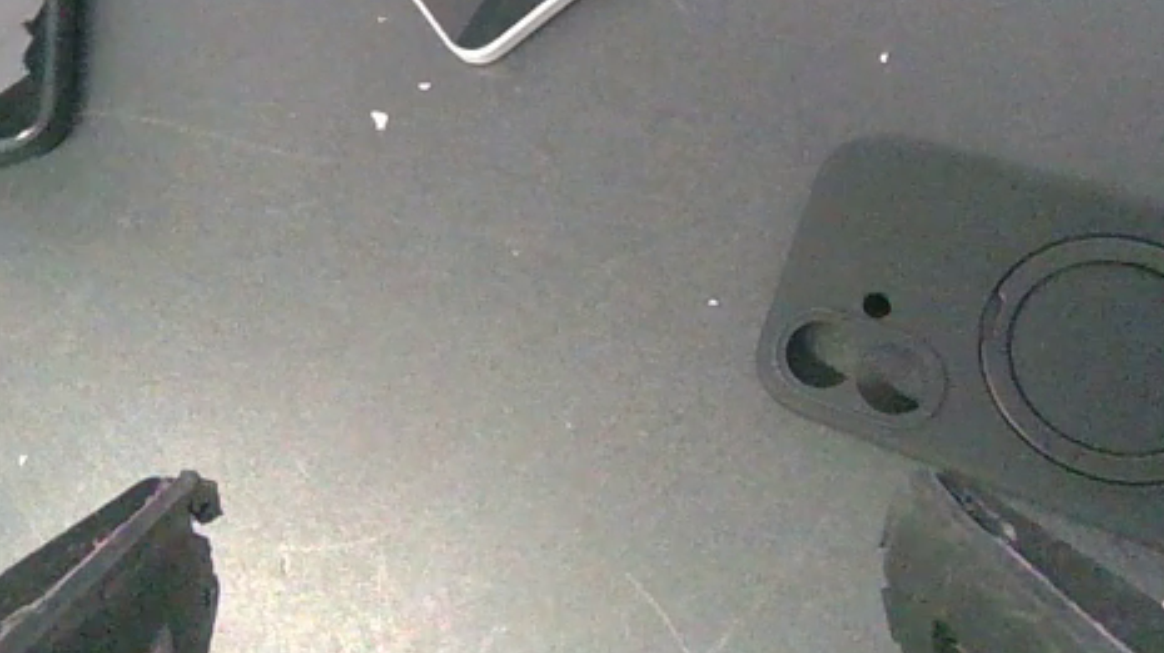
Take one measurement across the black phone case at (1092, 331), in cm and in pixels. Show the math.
Real span ≈ 7.7 cm
Opposite edges: (1037, 500), (1136, 201)
Span in the image = √((1136 - 1037)² + (500 - 201)²) = 315 px
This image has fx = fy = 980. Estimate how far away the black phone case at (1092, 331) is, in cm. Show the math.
Depth = focal length × real span / span in the image = 980 × 7.7 / 315 = 24.0 cm
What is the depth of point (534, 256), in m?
0.286
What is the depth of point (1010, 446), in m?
0.231
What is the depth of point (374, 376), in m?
0.289
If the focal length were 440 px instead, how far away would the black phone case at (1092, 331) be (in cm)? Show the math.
Depth = focal length × real span / span in the image = 440 × 7.7 / 315 = 10.8 cm
